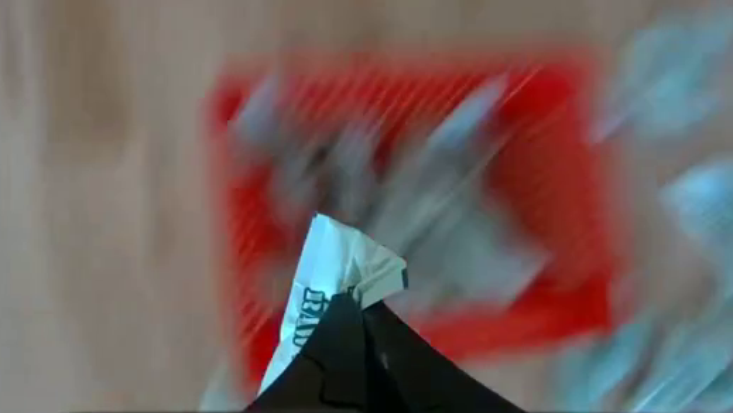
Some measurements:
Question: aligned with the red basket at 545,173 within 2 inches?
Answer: no

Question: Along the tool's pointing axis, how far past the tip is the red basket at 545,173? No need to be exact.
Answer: Looking down the gripper's axis, the fingertips are behind the red basket at 545,173 by 4 inches.

